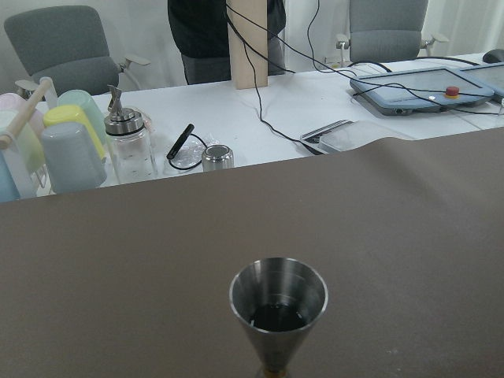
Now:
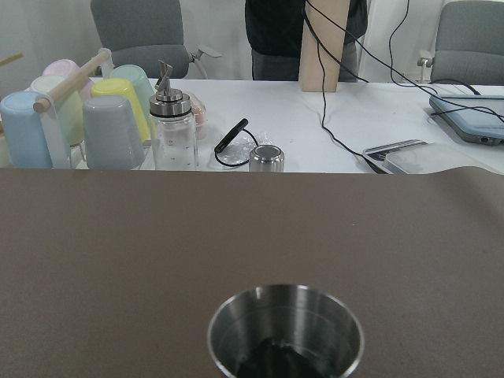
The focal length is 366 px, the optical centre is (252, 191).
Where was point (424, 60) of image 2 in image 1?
[342, 43]
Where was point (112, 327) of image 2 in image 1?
[122, 318]
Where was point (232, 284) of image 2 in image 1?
[213, 265]
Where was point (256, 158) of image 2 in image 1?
[208, 159]
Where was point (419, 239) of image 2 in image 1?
[354, 203]
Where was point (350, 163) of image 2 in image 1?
[291, 149]
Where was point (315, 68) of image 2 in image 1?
[245, 66]
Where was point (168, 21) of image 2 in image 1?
[90, 34]
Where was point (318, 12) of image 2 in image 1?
[239, 15]
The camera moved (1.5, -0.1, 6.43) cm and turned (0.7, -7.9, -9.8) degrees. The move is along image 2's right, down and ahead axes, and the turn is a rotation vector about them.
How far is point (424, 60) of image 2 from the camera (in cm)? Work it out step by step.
Match in image 1: (342, 43)
Lens distortion: small
With the camera's turn undone = (342, 43) rotated by (-0.7, 7.9, 9.8) degrees = (422, 64)
Disparity in y = 64 - 60 = 4 px, too small to triangulate
Depth ~ 200.5 cm
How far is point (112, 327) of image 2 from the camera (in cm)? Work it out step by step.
Match in image 1: (122, 318)
Lens distortion: small
With the camera's turn undone = (122, 318) rotated by (-0.7, 7.9, 9.8) degrees = (157, 299)
Disparity in x = 157 - 112 = 45 px
Pixels from centre = 157 - 252 = -95 px
Depth = (focal length * move right - pixels from centre * move ahead) / disparity = (366 * 1.5 - (-95) * 6.43) / 45 = (549 - (-610.85)) / 45 = 1159.85 / 45 = 25.8 cm
